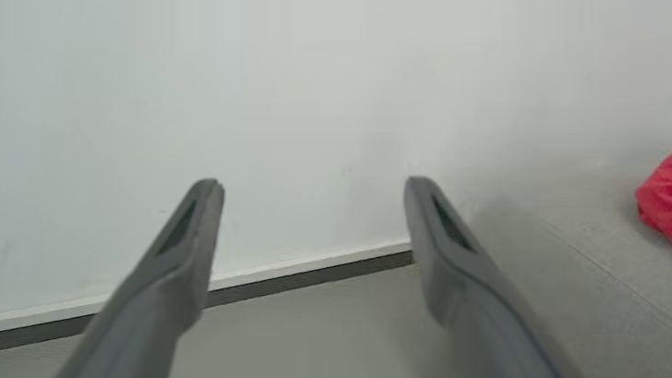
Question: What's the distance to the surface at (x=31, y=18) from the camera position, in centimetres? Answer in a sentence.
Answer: It's about 46.5 cm away.

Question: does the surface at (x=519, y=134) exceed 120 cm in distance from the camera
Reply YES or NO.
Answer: NO

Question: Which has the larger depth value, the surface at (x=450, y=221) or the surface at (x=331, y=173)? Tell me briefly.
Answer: Looks like the surface at (x=331, y=173).

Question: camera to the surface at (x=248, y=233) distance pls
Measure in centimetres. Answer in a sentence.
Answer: It's roughly 75.8 cm from the lens.

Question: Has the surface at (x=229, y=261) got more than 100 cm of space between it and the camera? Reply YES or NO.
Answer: NO

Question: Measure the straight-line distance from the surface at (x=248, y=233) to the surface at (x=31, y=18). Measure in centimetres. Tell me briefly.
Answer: Roughly 44.2 cm in a straight line.

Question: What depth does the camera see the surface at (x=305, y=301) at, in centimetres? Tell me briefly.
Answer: Around 84.6 cm.

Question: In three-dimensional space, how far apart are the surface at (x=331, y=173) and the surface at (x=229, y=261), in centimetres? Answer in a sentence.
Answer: The distance is about 23.0 cm.

